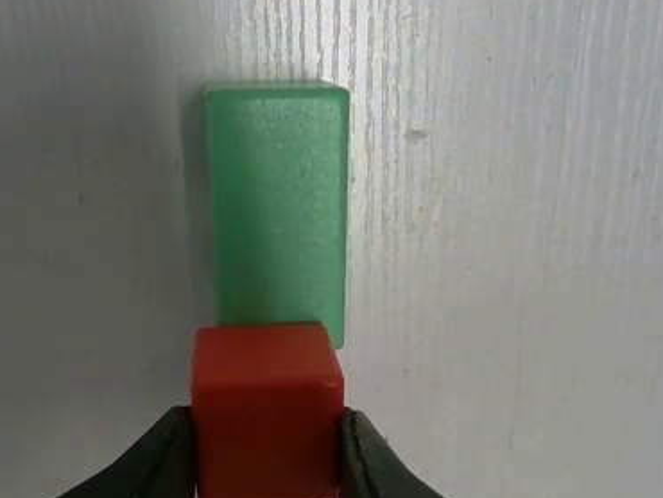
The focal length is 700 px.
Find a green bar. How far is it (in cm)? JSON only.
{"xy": [276, 137], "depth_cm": 14.5}
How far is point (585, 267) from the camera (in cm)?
19.9
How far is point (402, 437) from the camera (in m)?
0.21
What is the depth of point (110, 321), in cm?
18.6
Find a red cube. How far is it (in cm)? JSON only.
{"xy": [266, 380], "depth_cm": 13.6}
